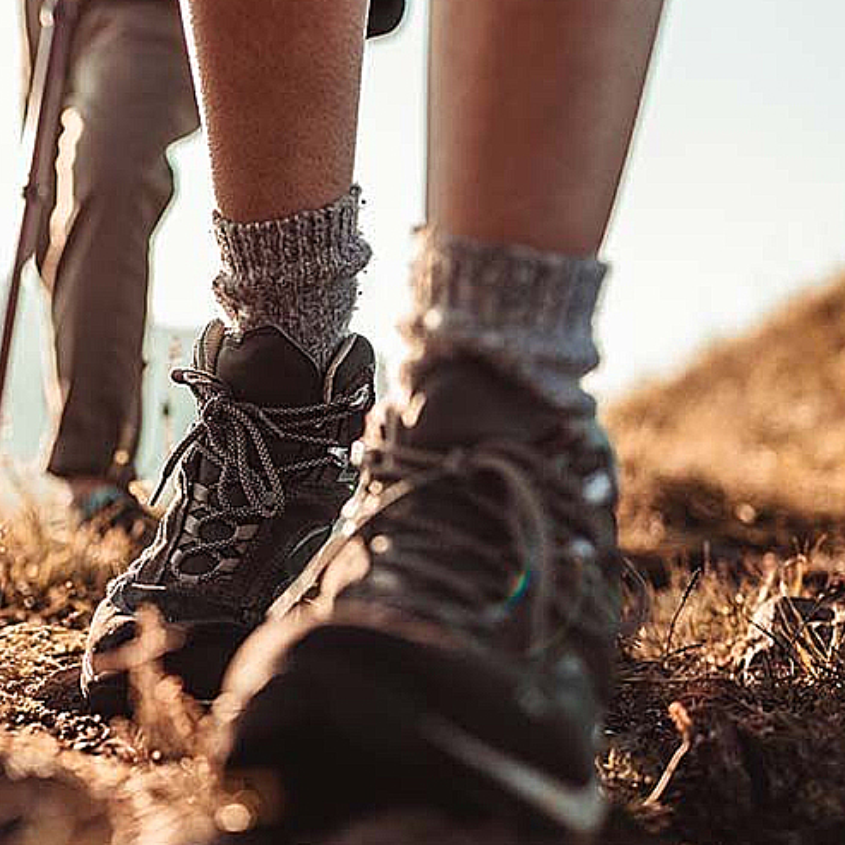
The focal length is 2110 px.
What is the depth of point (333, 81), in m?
1.22
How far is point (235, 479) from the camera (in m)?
1.29
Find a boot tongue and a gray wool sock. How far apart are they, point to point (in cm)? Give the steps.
Boot tongue: at (473, 408), depth ≈ 99.9 cm
Gray wool sock: at (506, 314), depth ≈ 100.8 cm
Difference across the image ≈ 4.8 cm
Depth difference = 100.8 - 99.9 = 0.9 cm
Distance = √(difference across the image² + depth difference²) = √(4.8² + 0.9²) = 4.9 cm
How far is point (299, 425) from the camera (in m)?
1.30
